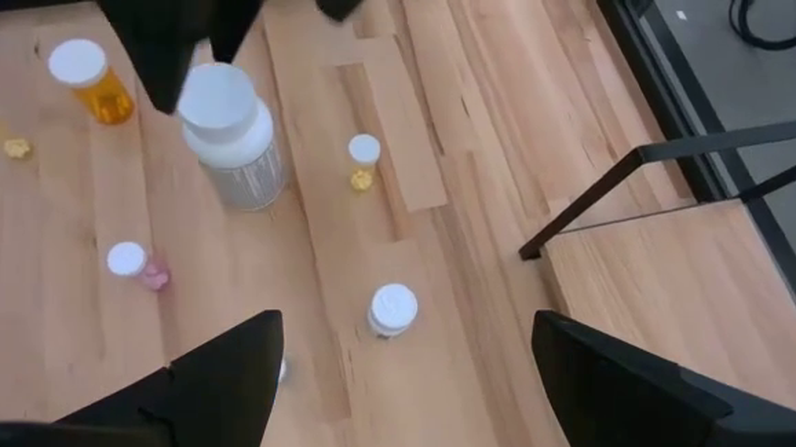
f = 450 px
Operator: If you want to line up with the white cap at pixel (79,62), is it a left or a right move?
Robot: Hmm, left.
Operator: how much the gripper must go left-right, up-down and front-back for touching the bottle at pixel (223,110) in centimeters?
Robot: You'd move 11 cm to the left, 4 cm up and 21 cm forward.
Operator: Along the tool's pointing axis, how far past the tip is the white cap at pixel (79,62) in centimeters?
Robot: Still 31 cm.
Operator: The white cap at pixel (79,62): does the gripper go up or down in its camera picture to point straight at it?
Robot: Up, toward the white cap at pixel (79,62).
